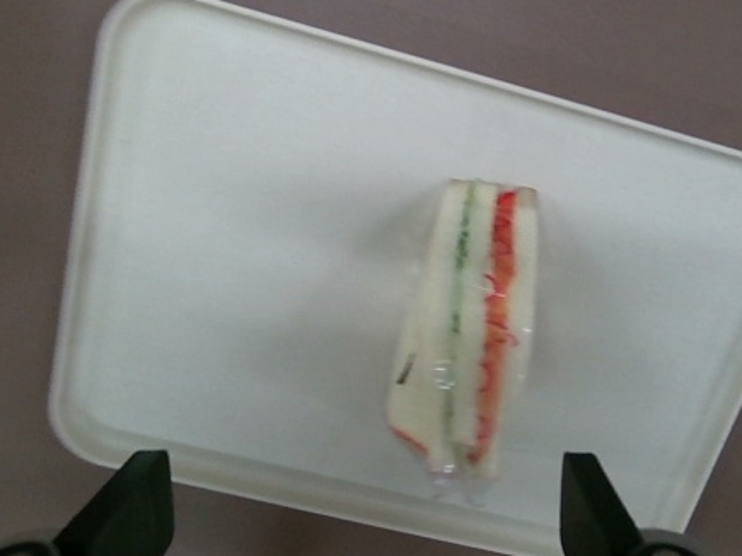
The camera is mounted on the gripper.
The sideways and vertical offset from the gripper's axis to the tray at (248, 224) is eight centimetres to the left and three centimetres up.
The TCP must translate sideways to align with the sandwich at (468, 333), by three centimetres to the right.
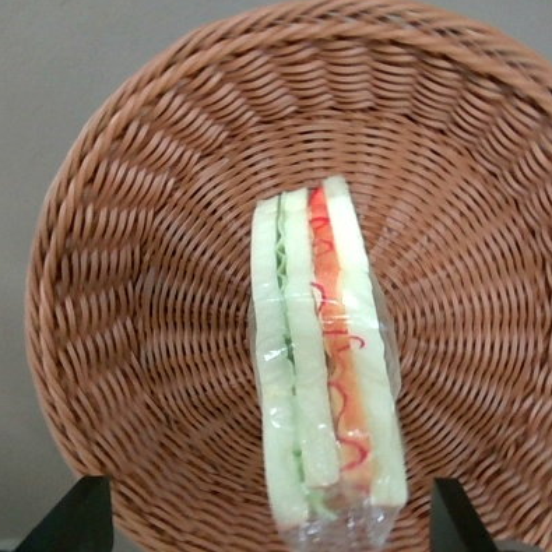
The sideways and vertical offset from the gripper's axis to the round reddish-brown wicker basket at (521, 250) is twelve centimetres to the right and six centimetres up.
